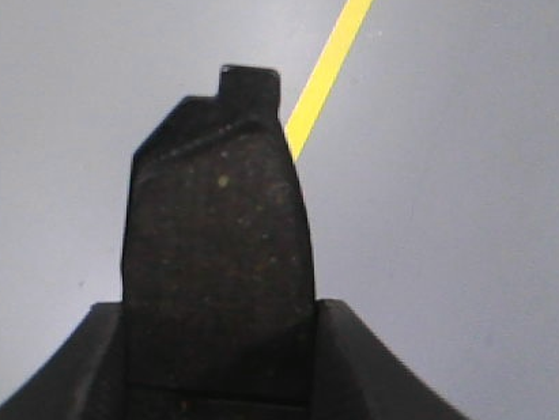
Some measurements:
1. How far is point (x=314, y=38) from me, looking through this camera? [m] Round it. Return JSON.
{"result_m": 1.5}
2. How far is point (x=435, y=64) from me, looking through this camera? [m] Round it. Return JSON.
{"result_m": 1.4}
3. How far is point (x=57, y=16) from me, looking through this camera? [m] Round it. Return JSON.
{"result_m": 1.5}
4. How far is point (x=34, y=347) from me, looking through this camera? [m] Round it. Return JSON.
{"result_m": 1.2}
